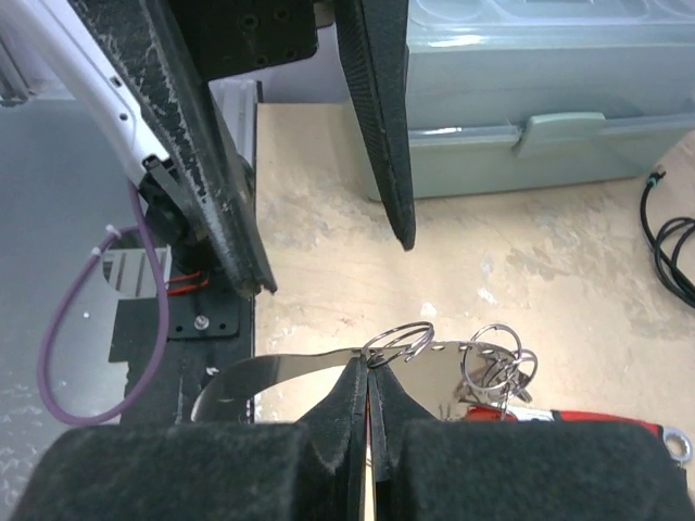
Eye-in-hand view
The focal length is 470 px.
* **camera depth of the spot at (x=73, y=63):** 361 millimetres
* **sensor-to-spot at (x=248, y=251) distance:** 119 millimetres
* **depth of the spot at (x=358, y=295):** 502 millimetres
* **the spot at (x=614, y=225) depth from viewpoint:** 582 millimetres
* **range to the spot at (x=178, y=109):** 106 millimetres
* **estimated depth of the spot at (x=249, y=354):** 456 millimetres
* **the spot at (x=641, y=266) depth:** 549 millimetres
